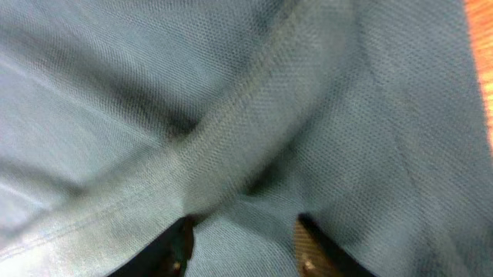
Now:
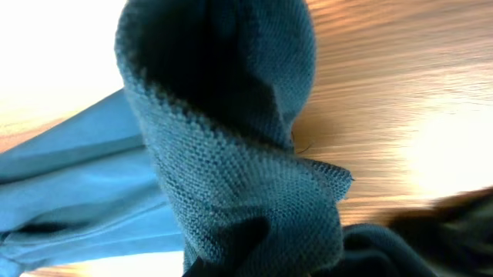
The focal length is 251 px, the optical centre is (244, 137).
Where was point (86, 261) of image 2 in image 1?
out of view
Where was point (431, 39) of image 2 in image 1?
out of view
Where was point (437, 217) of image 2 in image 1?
out of view
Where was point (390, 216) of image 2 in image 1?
out of view
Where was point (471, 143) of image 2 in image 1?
out of view
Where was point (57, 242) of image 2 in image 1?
out of view
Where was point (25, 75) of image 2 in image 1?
out of view
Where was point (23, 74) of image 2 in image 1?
out of view
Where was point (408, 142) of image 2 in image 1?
out of view
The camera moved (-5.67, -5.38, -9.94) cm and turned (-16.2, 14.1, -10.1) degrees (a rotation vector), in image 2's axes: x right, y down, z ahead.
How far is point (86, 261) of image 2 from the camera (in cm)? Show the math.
Same point in image 1: out of view, so can't triangulate
Depth ≈ 30.2 cm
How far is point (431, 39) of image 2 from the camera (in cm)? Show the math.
Same point in image 1: out of view, so can't triangulate
Depth ≈ 13.1 cm
